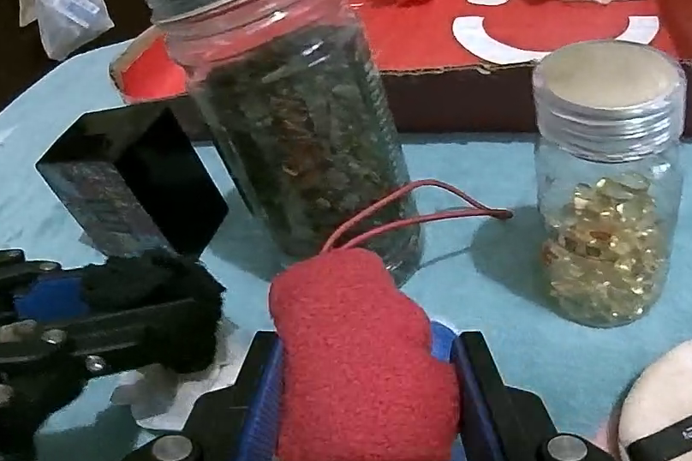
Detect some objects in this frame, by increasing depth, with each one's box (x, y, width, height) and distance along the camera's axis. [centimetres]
- small glass jar: [533, 41, 153, 286]; 10.9 cm
- black box: [37, 103, 191, 154]; 19.9 cm

